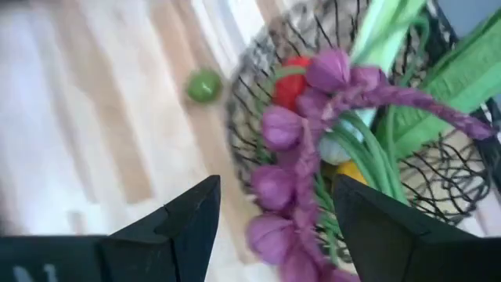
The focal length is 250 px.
Relative to the jaws, the side-to-side position of the red pepper at <291, 74> is 0.038m to the right.
Along the camera's viewing axis, the red pepper at <291, 74> is 0.314m out.
To point straight at the red pepper at <291, 74>, the robot's hand shifts in its camera picture up.
